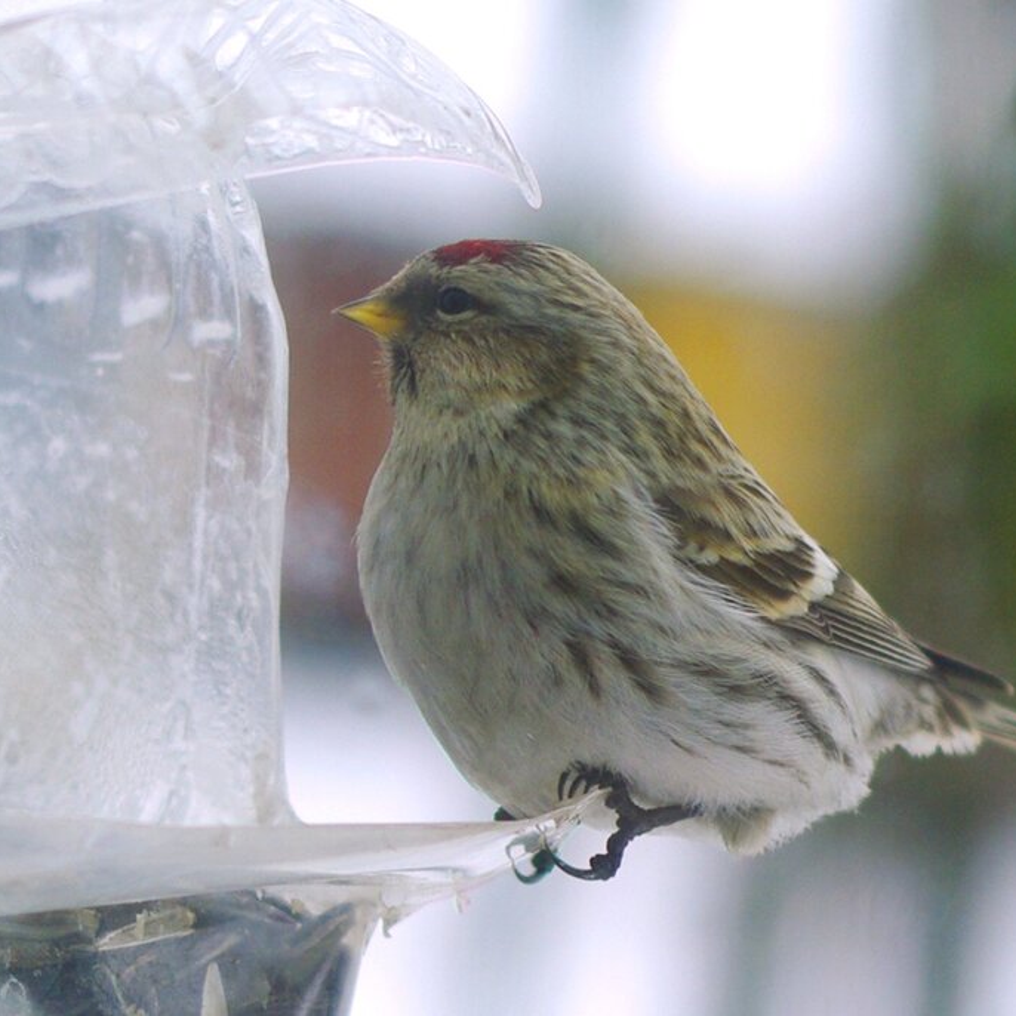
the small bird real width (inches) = 2
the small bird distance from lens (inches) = 13
